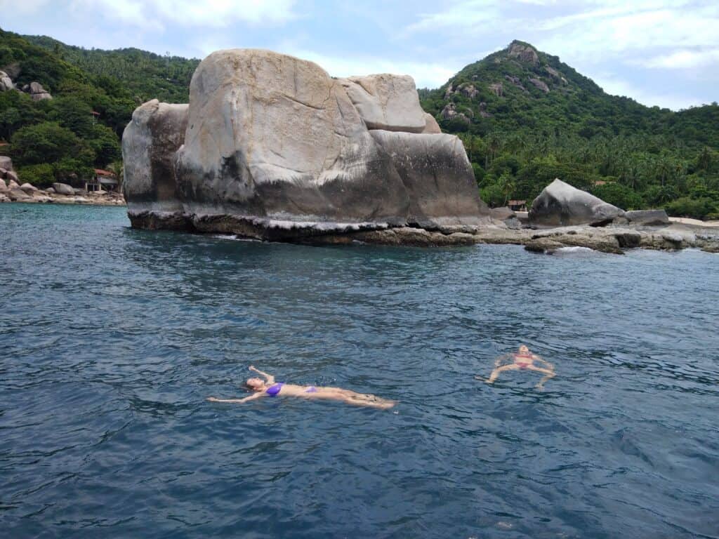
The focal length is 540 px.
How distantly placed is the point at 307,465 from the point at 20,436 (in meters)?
3.33

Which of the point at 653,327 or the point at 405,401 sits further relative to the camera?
the point at 653,327

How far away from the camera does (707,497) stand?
534cm

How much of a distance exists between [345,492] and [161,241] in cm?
2268

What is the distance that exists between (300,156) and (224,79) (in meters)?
5.20

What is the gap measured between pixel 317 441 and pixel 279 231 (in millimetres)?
20360

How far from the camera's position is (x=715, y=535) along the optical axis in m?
4.71

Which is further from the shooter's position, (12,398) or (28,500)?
(12,398)

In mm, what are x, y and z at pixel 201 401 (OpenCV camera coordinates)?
(-2117, 1768, 7238)

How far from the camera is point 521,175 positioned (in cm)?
7212

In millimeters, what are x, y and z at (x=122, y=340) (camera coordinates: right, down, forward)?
(-4296, 1279, 9773)

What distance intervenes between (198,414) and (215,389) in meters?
0.82

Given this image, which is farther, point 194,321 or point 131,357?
point 194,321

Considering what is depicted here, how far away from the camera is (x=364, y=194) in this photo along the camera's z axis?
2812 centimetres

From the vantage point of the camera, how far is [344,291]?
15172 mm

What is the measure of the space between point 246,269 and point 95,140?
69410 mm

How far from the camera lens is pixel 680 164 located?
77.9 m

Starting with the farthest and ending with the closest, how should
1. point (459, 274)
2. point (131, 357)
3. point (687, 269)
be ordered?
point (687, 269), point (459, 274), point (131, 357)

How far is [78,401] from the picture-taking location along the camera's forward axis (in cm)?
709

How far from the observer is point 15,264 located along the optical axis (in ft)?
58.1

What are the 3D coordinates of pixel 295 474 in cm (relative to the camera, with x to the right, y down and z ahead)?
(-65, 210, 552)

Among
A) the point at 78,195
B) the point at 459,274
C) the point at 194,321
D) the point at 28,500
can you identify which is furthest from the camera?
the point at 78,195

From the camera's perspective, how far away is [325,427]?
21.7ft
